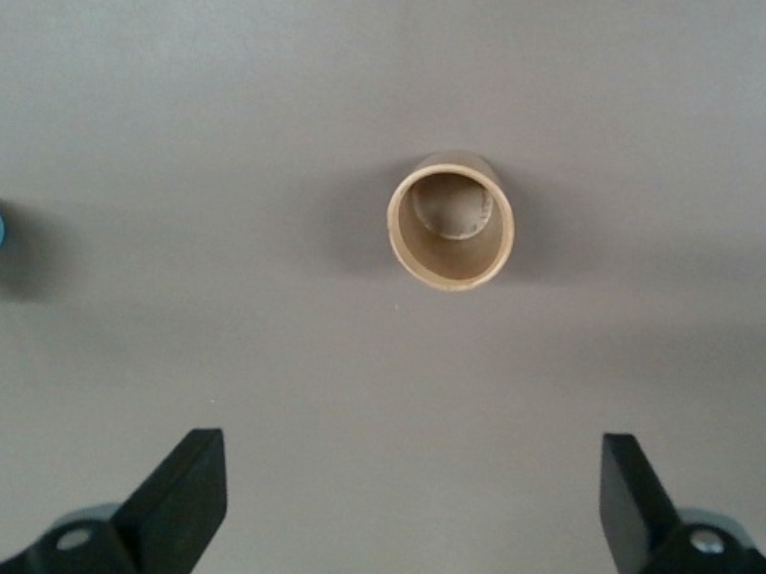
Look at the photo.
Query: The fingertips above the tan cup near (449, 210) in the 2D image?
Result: no
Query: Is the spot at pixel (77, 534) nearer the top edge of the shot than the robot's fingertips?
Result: no
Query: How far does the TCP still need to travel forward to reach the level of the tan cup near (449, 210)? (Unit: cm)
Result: 36.3 cm
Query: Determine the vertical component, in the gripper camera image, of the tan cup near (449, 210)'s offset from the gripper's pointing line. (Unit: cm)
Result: up by 1.9 cm
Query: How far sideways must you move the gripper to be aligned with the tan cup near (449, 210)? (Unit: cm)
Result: right by 0.4 cm
